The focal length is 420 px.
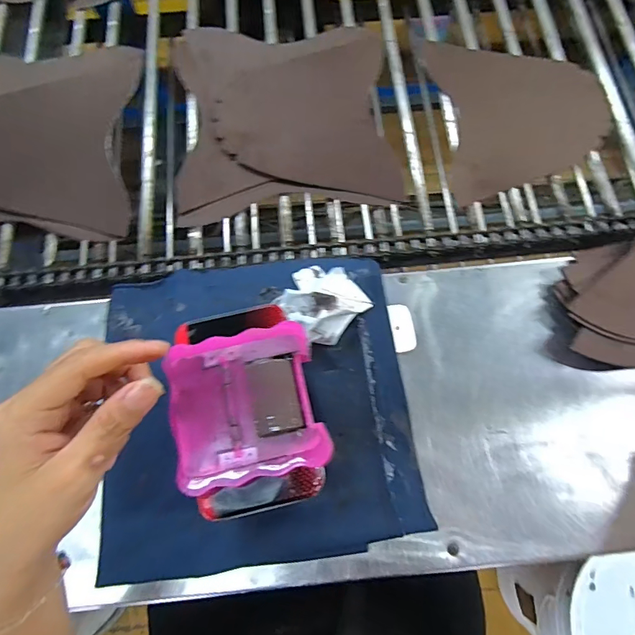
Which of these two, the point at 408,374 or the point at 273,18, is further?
the point at 273,18

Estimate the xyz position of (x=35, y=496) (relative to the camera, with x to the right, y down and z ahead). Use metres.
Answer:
(-0.129, 0.082, 0.192)

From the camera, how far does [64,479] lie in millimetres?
195

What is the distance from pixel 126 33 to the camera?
24.35 inches

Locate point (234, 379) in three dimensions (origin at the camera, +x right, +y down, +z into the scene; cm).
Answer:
(-6.1, 4.6, 30.6)

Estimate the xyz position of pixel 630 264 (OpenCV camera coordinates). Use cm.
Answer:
(33.7, -5.6, 45.1)

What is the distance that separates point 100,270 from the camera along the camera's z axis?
495mm

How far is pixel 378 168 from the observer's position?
51.7 cm

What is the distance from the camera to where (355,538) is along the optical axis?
38.5 centimetres

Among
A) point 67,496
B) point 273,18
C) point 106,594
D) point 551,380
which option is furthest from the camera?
point 273,18

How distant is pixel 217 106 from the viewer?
1.841 ft

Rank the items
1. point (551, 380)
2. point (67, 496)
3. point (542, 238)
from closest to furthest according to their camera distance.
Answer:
1. point (67, 496)
2. point (551, 380)
3. point (542, 238)

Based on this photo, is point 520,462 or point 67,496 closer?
point 67,496

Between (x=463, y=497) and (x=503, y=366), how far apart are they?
139 millimetres

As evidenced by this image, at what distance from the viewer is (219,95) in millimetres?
566

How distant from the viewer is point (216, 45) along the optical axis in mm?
596

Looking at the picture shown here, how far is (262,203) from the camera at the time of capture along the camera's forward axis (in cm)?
51.9

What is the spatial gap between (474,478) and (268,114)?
495 mm

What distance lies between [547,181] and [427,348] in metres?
0.295

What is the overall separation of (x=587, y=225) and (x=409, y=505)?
0.394 metres

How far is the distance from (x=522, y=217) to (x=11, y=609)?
572mm

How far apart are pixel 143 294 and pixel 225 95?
11.94 inches

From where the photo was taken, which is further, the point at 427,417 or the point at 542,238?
the point at 542,238
